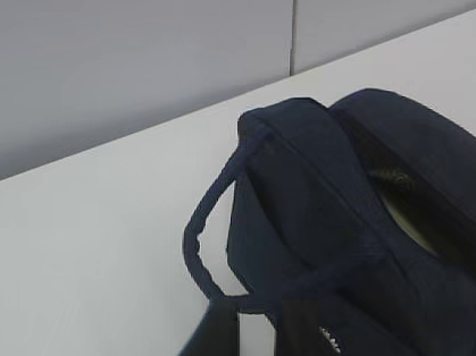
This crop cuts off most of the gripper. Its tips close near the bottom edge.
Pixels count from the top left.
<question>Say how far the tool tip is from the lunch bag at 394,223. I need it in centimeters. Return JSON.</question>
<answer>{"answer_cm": 19.8}</answer>
